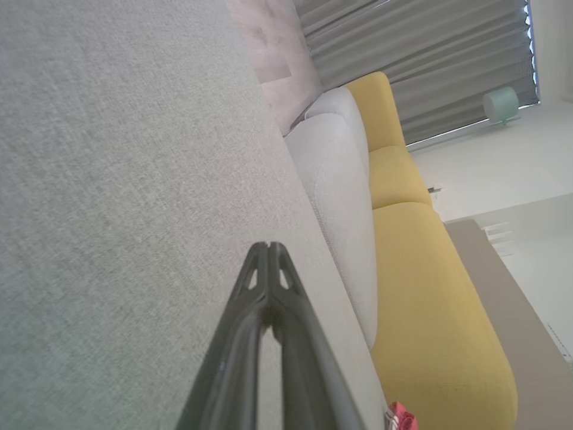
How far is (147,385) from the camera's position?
5.07 inches

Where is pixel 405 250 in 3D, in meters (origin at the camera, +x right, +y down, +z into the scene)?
(0.518, 0.156, 1.295)

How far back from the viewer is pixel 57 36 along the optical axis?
129 millimetres

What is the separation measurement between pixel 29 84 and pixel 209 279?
0.131m

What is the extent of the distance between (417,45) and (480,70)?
2.304 feet

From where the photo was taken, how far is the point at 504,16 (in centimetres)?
290.8

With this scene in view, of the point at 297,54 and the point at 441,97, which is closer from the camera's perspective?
the point at 297,54

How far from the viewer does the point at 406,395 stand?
78.7cm

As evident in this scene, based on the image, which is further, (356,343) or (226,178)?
(356,343)

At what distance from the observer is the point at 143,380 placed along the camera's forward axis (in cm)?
12.8

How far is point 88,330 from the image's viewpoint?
11.2 centimetres

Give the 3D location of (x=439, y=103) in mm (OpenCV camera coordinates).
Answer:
(1711, -1253, 3388)

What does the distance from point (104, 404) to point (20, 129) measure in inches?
4.61

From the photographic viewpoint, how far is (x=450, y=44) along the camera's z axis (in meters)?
3.116

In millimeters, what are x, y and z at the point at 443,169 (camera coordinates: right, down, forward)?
(1377, -400, 2656)

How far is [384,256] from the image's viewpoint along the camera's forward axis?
51.67 inches

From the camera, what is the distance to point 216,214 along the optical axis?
0.202 m

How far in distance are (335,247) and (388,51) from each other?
3.341 meters

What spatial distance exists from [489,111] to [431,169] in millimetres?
990

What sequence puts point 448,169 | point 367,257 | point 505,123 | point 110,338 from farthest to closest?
point 505,123 → point 448,169 → point 367,257 → point 110,338

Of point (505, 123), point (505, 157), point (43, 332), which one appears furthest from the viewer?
point (505, 123)

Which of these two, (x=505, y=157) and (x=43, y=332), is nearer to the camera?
(x=43, y=332)

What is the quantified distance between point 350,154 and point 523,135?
237.3 centimetres
